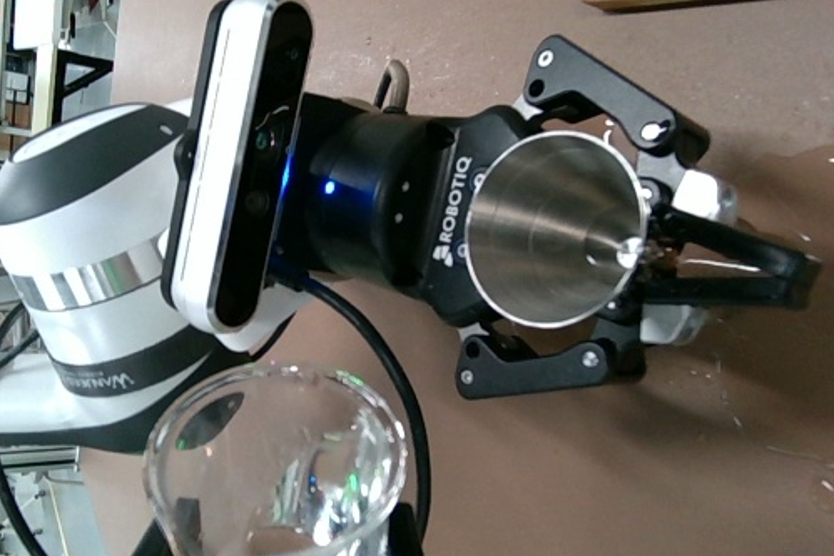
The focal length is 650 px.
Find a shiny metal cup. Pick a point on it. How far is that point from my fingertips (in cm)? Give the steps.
Where the fingertips would meet: pixel (290, 536), depth ≈ 16.4 cm
Shiny metal cup: pixel (557, 216), depth ≈ 17.8 cm
Ahead = object depth − fingertip depth = 17.8 − 16.4 = 1.4 cm
Right of the fingertips ≈ 7.3 cm
Down from the fingertips ≈ -8.3 cm
Straight-line distance = √(ahead² + right² + down²) = √(1.4² + 7.3² + (-8.3)²) = 11.1 cm
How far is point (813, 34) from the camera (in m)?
0.230
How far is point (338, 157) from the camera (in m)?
0.218
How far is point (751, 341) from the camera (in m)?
0.243
